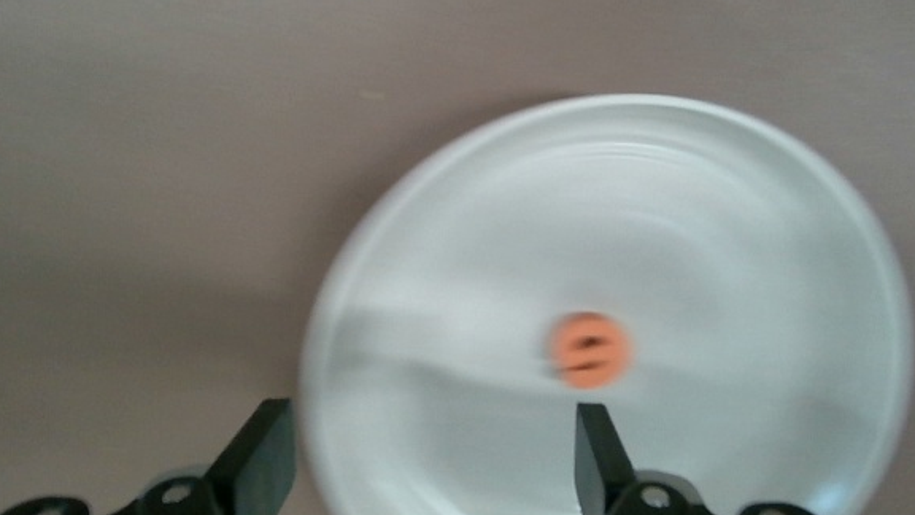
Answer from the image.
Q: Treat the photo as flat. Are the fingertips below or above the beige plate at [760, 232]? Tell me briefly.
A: In the photo, the fingertips are below the beige plate at [760, 232].
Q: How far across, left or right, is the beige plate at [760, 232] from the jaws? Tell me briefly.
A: 4.2 in to the right, roughly.
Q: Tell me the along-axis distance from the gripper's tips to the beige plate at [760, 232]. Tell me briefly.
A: Around 1.9 in forward.
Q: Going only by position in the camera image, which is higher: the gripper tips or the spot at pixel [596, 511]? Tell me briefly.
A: In the camera image, the gripper tips appear higher than the spot at pixel [596, 511].
